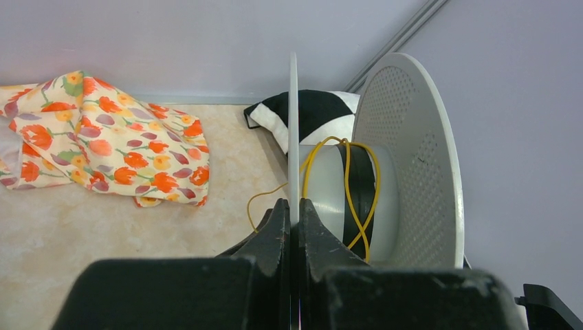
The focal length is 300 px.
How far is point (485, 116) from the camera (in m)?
0.717
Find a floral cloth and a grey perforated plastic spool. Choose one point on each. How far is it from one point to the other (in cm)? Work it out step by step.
Floral cloth: at (104, 141), depth ~ 47.0 cm
Grey perforated plastic spool: at (401, 123), depth ~ 16.8 cm
Difference across the image ~ 36.6 cm
Depth difference = 47.0 - 16.8 = 30.2 cm
Distance = sqrt(difference across the image**2 + depth difference**2) = sqrt(36.6**2 + 30.2**2) = 47.5 cm
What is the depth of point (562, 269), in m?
0.640
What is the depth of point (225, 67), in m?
0.692
